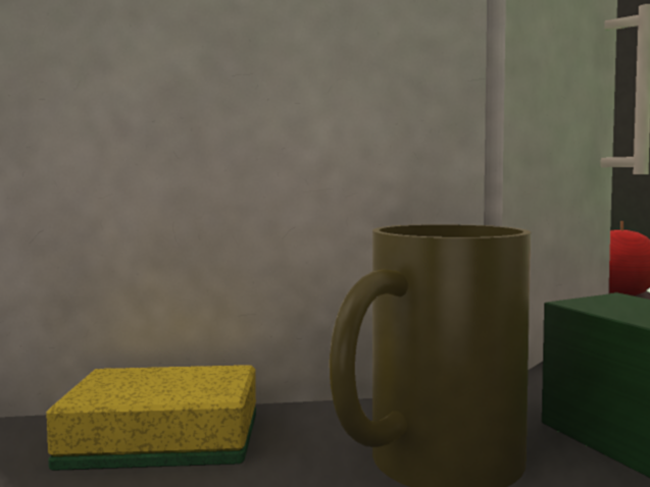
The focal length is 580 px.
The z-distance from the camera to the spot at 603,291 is 49 cm.
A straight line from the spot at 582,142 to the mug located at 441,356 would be 27 cm long.
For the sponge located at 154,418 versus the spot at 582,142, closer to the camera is the sponge located at 154,418.
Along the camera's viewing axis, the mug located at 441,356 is 23 cm out.
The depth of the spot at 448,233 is 29 cm.
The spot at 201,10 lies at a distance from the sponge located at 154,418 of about 21 cm.
